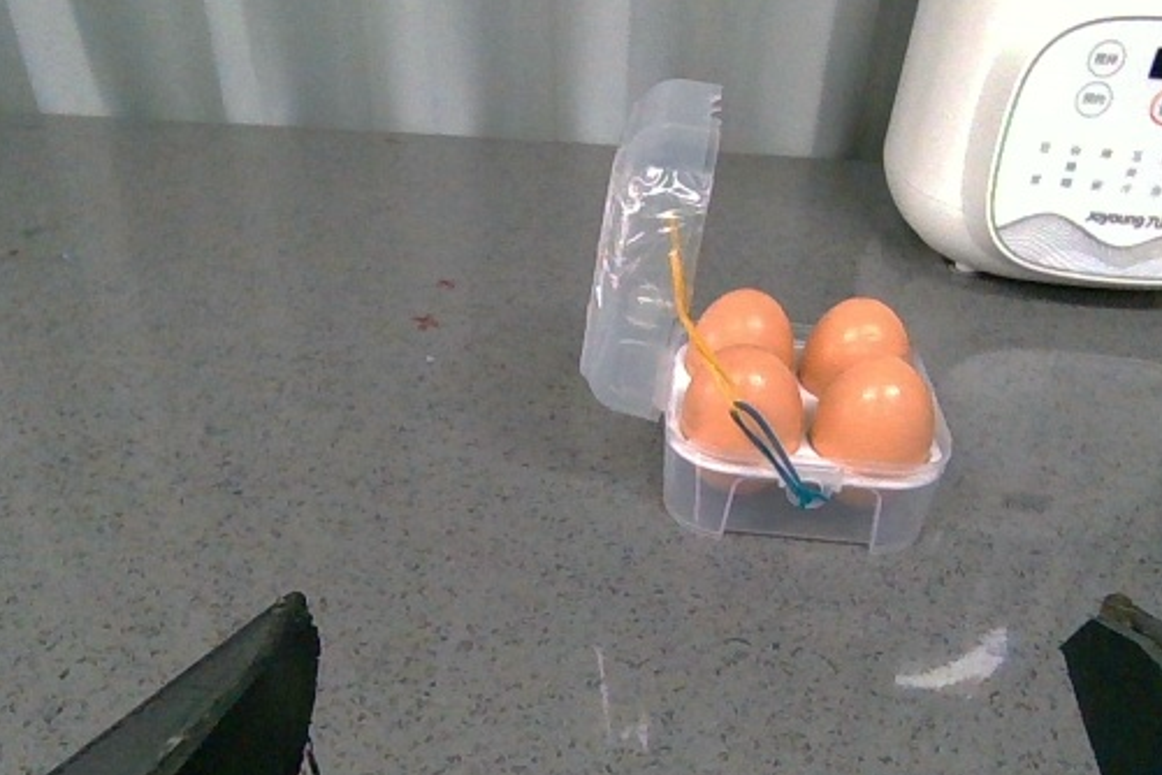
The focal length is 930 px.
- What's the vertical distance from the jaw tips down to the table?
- 136 mm.
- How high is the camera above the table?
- 209 mm.
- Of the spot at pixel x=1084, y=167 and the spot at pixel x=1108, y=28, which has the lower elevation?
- The spot at pixel x=1084, y=167.
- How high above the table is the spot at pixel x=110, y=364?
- 0 mm.
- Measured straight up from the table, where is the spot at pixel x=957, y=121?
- 90 mm.
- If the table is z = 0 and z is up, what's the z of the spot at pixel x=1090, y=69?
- 127 mm.
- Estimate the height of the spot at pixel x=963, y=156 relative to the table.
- 74 mm.
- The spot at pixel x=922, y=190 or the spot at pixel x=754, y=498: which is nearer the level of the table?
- The spot at pixel x=754, y=498.
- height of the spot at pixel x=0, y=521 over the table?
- 0 mm.
